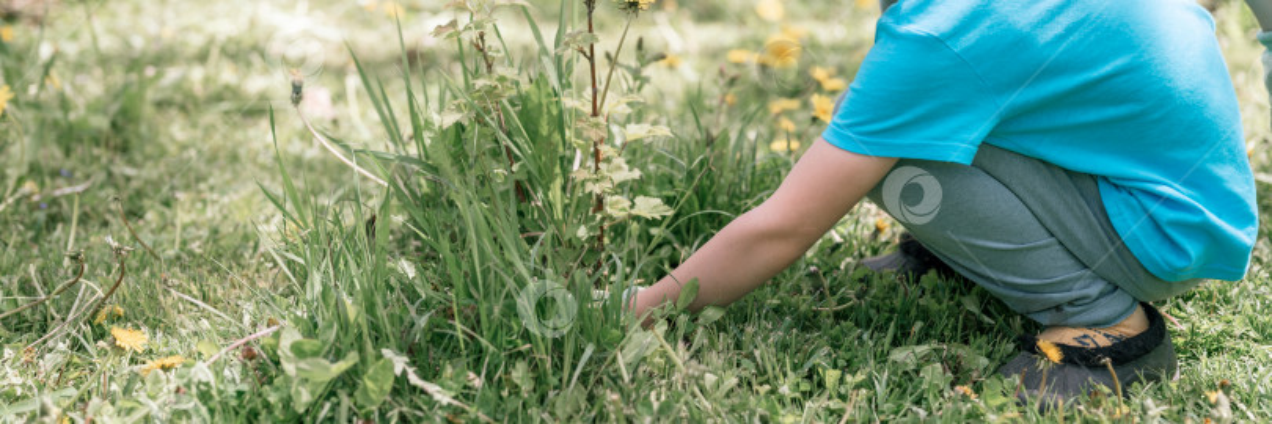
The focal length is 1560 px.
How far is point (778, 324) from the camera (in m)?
1.402
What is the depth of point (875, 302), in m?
1.443
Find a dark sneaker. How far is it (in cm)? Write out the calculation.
Pixel: (1092, 365)
Edges: (999, 372), (1173, 350)
Size in pixels = √((1173 − 999)² + (372 − 350)²) = 175 px
True size ≈ 14.9 cm
Distance = focal length × true size / size in pixels = 1560 × 14.9 / 175 = 132.8 cm
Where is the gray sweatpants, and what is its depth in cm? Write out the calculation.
Pixel: (1023, 236)
Edges: (891, 173), (1180, 292)
Size in pixels = √((1180 − 891)² + (292 − 173)²) = 313 px
True size ≈ 26.3 cm
Distance = focal length × true size / size in pixels = 1560 × 26.3 / 313 = 131.1 cm
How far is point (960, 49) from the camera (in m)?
1.190
